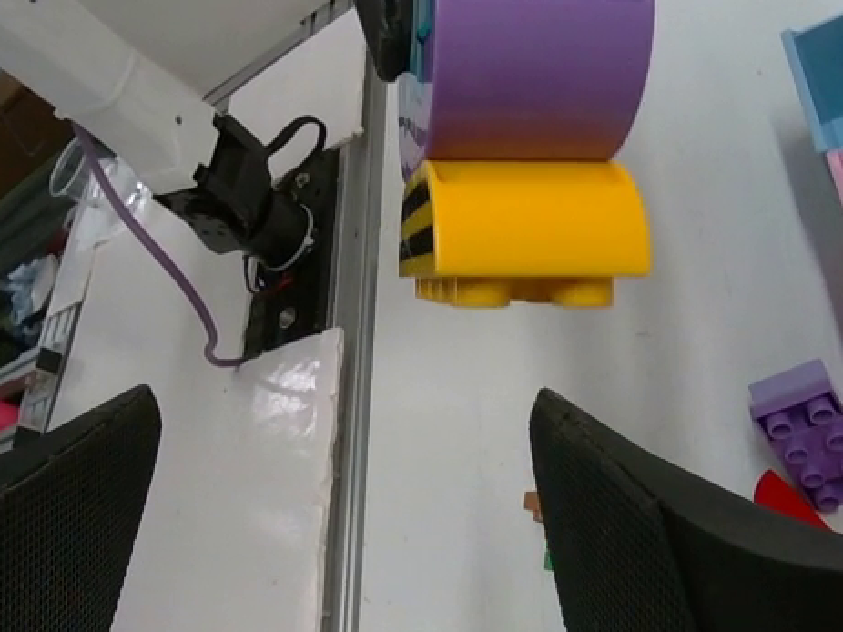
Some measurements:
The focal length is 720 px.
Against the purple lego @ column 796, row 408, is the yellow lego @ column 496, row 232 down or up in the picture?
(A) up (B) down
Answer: A
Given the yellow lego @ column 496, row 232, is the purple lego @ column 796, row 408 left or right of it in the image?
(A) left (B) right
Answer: B
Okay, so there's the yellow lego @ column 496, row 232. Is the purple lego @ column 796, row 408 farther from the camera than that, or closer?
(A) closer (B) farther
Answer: B
